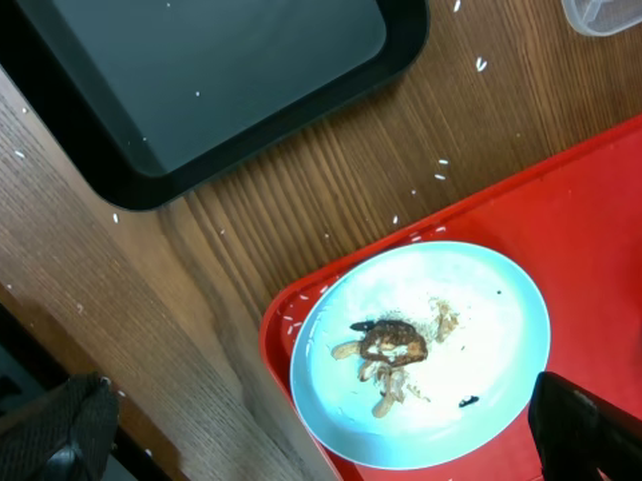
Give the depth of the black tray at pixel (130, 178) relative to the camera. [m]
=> 0.247
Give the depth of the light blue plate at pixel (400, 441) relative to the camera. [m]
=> 0.335
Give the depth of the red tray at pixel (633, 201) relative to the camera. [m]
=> 0.301
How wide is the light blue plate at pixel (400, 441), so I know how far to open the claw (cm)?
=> 18.3
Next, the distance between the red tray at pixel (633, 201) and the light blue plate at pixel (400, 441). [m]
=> 0.244
